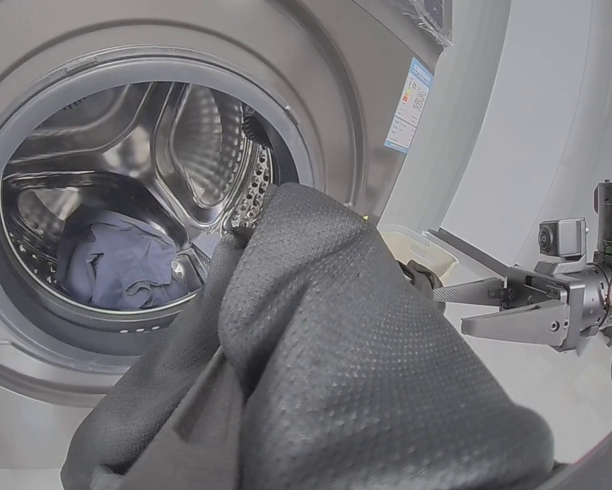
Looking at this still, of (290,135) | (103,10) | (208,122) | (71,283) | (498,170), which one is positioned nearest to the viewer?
(103,10)

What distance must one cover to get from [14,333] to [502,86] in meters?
2.75

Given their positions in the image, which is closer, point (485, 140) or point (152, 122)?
point (152, 122)

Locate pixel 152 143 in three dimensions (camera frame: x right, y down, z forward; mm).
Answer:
(-250, -161, 392)

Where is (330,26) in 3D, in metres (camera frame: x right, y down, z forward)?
(0.027, -0.176, 0.186)

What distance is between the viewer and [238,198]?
58.3cm

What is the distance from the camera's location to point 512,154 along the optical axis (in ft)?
6.15

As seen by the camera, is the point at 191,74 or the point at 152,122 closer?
the point at 191,74

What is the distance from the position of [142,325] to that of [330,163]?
0.30 m

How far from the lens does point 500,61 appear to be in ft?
5.62

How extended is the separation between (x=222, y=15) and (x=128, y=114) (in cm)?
30.2

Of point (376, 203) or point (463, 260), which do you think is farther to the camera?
point (463, 260)

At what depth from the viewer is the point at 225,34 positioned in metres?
0.15

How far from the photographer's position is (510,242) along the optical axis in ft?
6.62

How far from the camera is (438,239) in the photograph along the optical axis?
234.8 cm

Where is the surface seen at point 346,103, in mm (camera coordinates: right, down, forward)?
(43, -134, 249)

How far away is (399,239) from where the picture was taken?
1.01 metres

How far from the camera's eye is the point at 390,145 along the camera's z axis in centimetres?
32.4

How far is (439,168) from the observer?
1793 millimetres

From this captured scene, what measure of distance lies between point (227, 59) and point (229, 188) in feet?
1.42

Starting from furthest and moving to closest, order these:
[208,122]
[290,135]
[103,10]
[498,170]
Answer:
[498,170]
[208,122]
[290,135]
[103,10]

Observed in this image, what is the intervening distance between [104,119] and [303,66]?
33.2 cm

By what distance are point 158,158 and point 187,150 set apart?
6.2 centimetres
